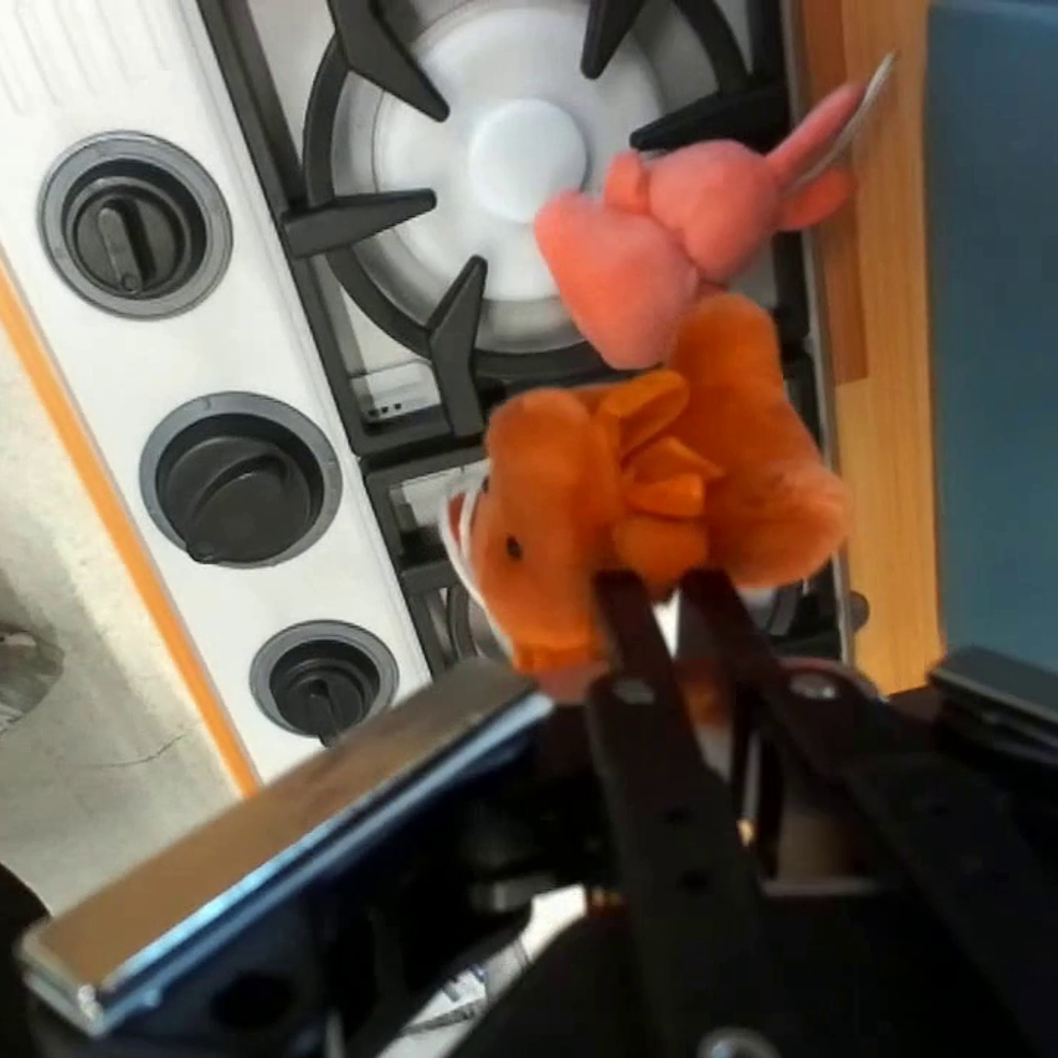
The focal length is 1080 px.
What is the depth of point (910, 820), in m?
0.10
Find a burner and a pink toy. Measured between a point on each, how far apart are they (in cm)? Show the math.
Burner: at (523, 159), depth ≈ 26.9 cm
Pink toy: at (700, 221), depth ≈ 24.6 cm
Difference in the image plane ≈ 4.5 cm
Depth difference = 26.9 - 24.6 = 2.3 cm
Distance = √(difference in the image plane² + depth difference²) = √(4.5² + 2.3²) = 5.1 cm
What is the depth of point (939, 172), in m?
0.26
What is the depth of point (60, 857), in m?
1.18
